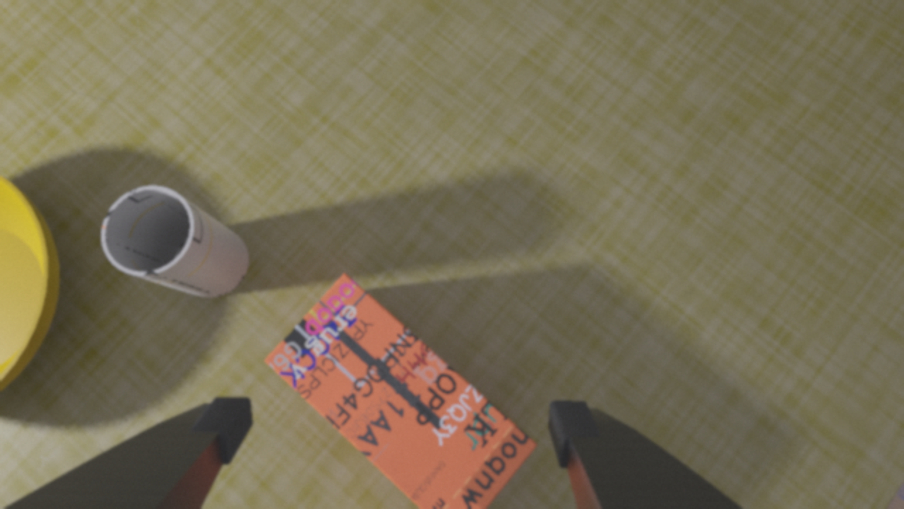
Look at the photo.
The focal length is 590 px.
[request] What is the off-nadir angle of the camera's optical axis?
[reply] 12°
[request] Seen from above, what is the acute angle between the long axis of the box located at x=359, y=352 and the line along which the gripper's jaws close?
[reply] 40°
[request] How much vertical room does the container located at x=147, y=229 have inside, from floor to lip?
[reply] 6 centimetres
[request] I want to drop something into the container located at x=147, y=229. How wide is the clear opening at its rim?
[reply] 4 centimetres
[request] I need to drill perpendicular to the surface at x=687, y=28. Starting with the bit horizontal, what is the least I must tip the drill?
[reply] 90°
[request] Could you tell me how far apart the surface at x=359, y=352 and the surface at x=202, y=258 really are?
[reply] 9 centimetres
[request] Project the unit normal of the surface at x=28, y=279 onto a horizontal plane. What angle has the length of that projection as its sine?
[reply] 0°
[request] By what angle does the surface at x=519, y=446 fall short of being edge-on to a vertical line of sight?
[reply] 90°
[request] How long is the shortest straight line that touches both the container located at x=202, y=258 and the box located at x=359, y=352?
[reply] 5 centimetres
